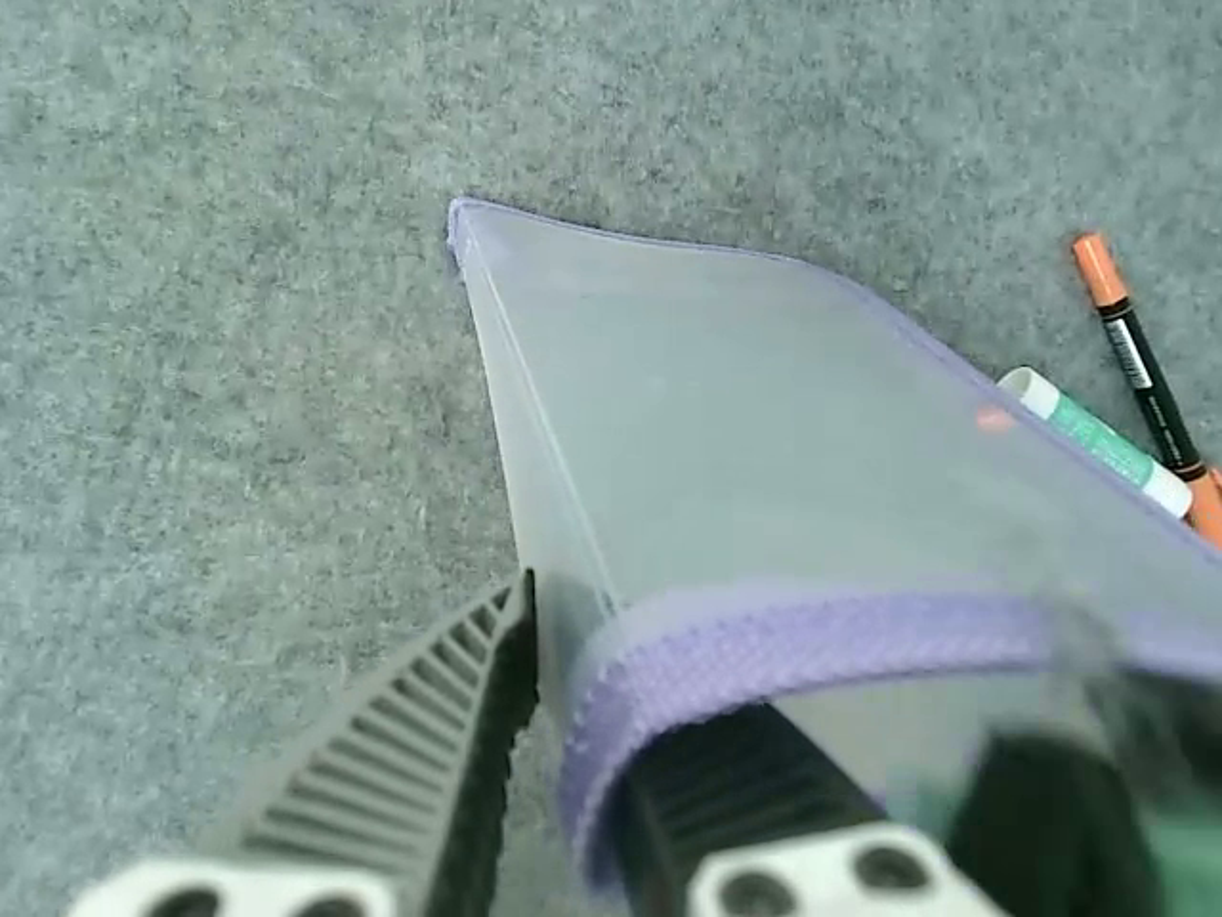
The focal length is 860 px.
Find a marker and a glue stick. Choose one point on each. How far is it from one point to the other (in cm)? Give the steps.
Marker: pixel (1137, 363), depth ≈ 31.8 cm
Glue stick: pixel (1100, 440), depth ≈ 30.4 cm
Difference in the image plane ≈ 3.5 cm
Depth difference = 31.8 − 30.4 = 1.4 cm
Straight-line distance = √(difference in the image plane² + depth difference²) = √(3.5² + 1.4²) = 3.8 cm
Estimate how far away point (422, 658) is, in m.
0.110
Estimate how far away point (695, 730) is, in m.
0.096
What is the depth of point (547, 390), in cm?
16.9
